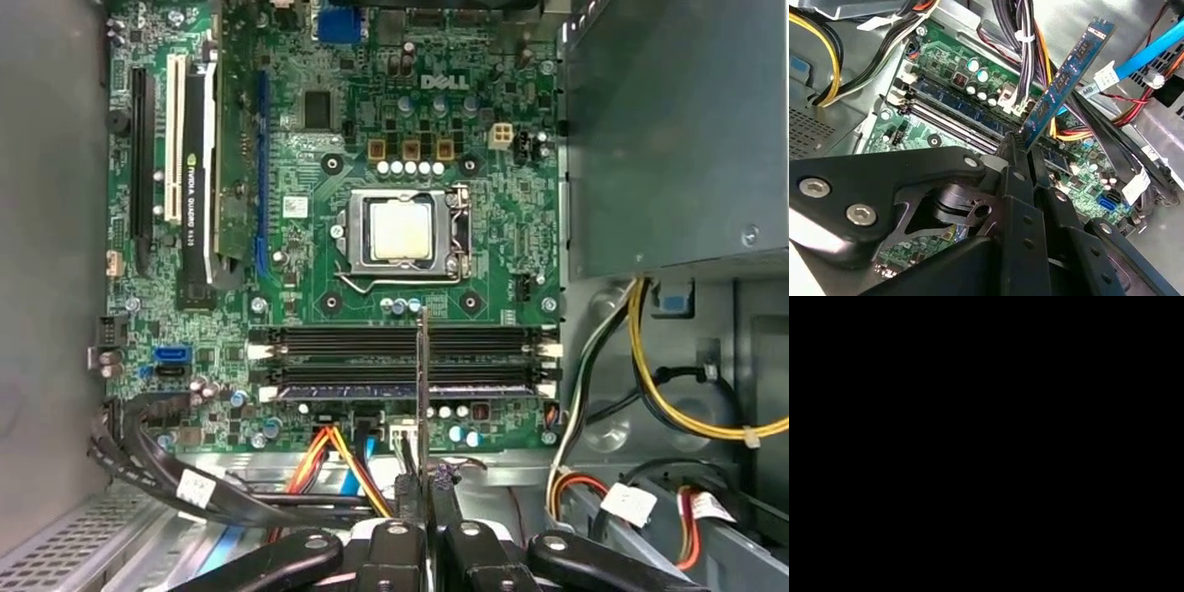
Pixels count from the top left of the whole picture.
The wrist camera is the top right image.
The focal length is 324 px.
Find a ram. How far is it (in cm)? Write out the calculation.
Position in the image: (1069, 70)
Opposite edges: (1023, 141), (1106, 20)
Size in pixels = sqrt((1106 - 1023)^2 + (141 - 20)^2) = 147 px
True size: about 6.5 cm
Distance from the camera = focal length * true size / size in pixels = 324 * 6.5 / 147 = 14.3 cm
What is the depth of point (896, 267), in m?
0.35
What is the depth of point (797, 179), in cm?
7.2
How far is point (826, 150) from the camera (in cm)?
21.3
